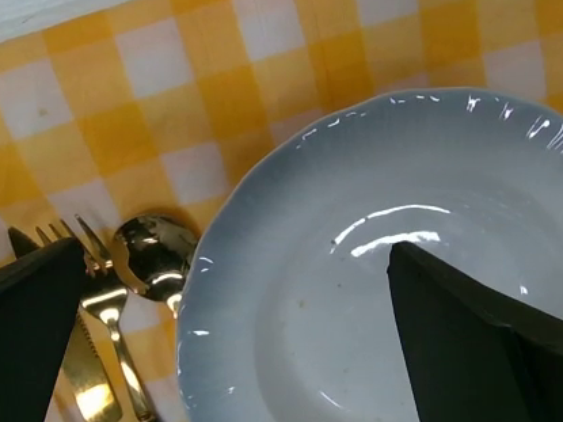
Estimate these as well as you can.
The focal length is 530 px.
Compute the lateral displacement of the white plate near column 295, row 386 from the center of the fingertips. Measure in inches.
0.9 inches to the right
